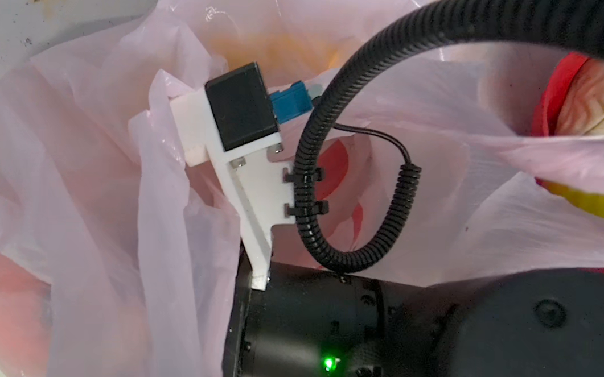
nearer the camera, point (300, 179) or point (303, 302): point (300, 179)
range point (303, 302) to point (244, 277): 0.026m
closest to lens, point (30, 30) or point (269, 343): point (269, 343)
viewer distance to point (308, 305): 0.164m
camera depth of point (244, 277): 0.158m
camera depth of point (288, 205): 0.157m
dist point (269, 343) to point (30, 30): 0.234m
